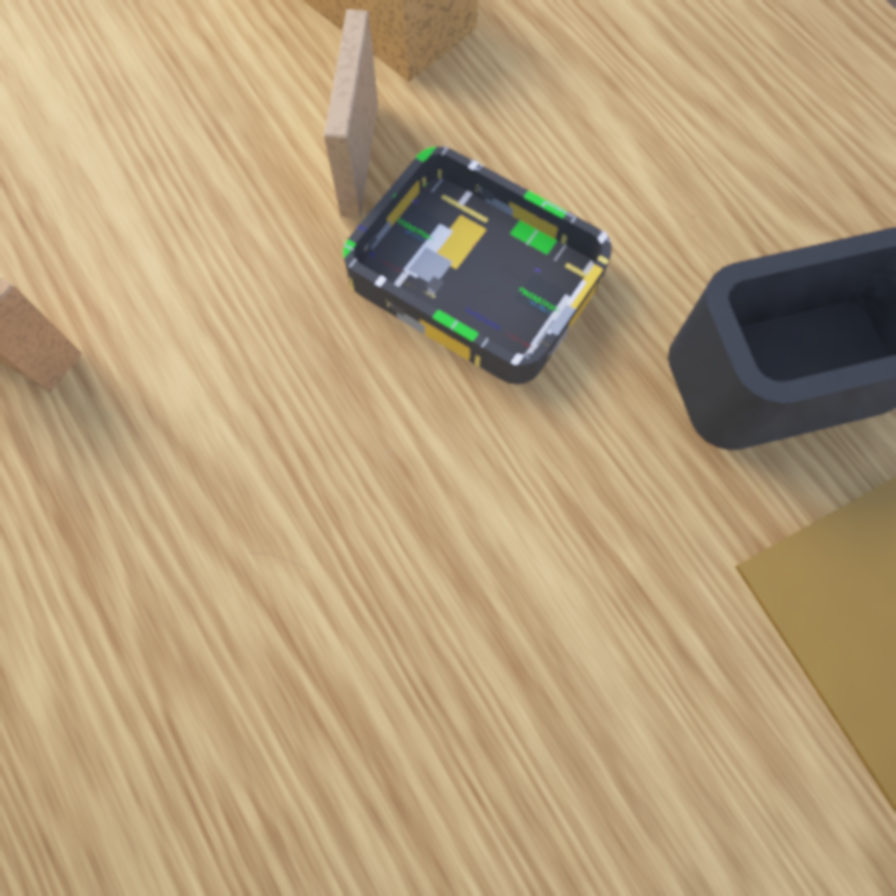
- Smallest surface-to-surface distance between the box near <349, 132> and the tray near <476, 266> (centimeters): 1 cm
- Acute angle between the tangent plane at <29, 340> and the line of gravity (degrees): 0 degrees
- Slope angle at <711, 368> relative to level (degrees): 90 degrees
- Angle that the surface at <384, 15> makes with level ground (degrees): 90 degrees
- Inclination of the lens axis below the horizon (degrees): 70 degrees
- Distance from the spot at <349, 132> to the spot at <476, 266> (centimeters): 8 cm
